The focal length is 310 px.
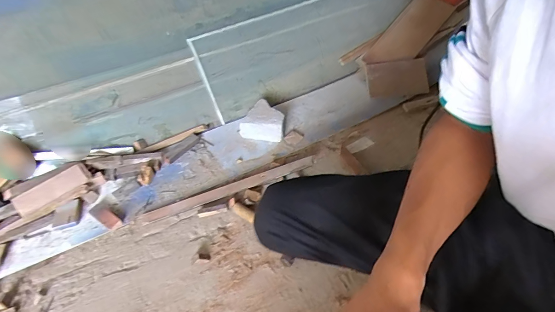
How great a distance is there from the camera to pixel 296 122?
106.0cm

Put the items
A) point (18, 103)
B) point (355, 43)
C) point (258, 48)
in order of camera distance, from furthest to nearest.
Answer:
point (355, 43), point (258, 48), point (18, 103)

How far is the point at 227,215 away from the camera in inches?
32.94

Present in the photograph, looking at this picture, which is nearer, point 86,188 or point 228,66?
point 86,188

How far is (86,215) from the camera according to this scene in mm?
845

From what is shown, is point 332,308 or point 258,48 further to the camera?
point 258,48

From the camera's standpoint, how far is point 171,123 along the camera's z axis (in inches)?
40.13

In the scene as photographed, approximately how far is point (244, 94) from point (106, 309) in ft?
2.377

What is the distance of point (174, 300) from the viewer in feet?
2.291

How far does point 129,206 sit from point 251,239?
36.7cm

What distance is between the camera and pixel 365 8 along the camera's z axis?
4.108 feet

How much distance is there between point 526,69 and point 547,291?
10.80 inches

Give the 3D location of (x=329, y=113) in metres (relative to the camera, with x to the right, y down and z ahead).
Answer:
(0.182, -0.148, 1.093)

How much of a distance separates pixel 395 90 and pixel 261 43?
0.498 meters

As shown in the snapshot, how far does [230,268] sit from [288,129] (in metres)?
0.482

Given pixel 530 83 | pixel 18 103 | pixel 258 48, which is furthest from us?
pixel 258 48

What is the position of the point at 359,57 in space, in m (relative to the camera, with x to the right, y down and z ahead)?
(0.313, -0.378, 1.201)

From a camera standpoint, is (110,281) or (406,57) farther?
(406,57)

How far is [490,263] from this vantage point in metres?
0.427

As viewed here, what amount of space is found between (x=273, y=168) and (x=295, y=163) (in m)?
0.067

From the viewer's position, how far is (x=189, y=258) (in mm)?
758

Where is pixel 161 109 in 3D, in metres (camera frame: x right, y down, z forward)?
(-0.376, -0.152, 1.018)

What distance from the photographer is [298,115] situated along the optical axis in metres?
1.080
